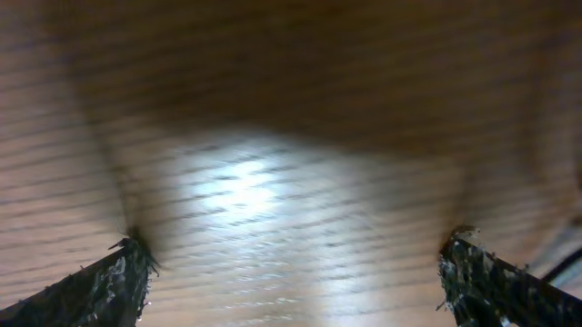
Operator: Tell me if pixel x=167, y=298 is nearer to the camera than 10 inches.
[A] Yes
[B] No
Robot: [A]
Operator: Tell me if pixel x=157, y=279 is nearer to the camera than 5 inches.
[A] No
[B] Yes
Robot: [B]
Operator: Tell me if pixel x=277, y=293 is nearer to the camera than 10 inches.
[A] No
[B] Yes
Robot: [B]
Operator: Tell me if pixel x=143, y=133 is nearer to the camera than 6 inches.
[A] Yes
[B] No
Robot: [A]
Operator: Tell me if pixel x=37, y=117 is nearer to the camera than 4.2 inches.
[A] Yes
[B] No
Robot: [A]
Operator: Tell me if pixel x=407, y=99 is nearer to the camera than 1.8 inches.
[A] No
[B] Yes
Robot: [A]
